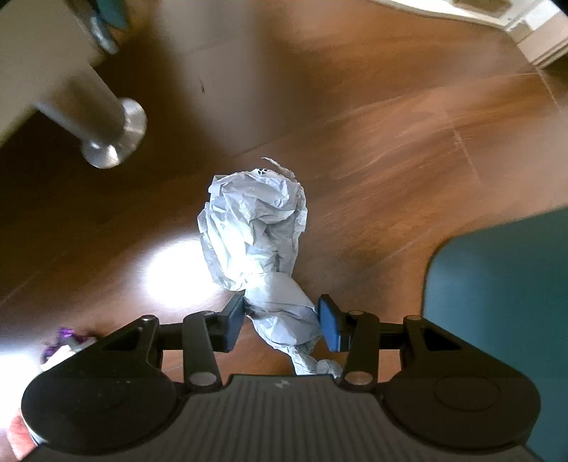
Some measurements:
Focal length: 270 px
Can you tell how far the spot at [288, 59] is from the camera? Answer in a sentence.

It's 9.0 inches away.

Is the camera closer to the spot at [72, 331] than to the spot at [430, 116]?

yes

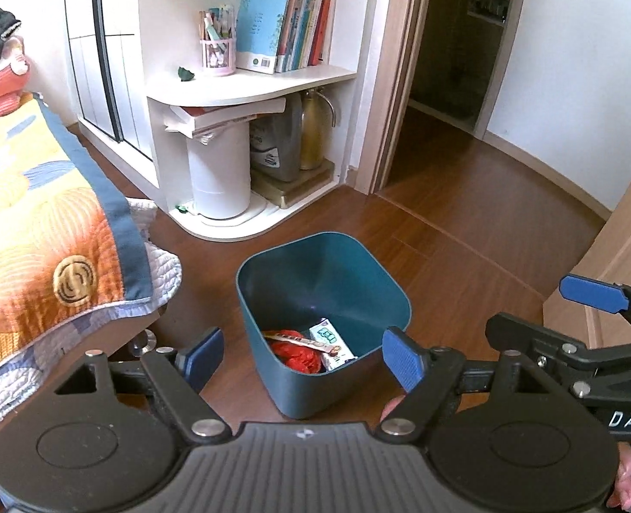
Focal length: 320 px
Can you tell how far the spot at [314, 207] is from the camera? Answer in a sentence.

It's 40.8 inches away.

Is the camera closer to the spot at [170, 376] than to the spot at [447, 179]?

yes

